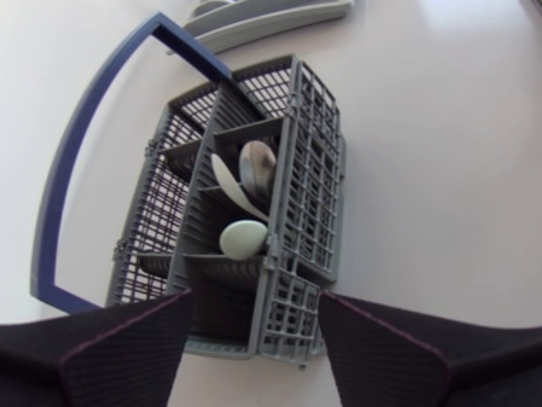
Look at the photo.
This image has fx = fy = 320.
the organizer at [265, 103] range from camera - 0.29 m
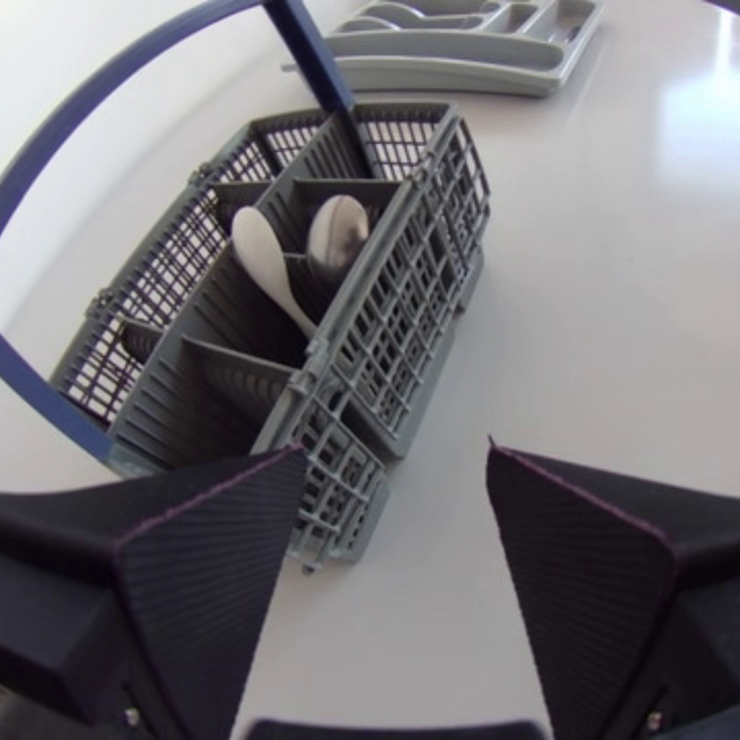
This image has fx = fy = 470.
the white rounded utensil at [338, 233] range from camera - 0.18 m
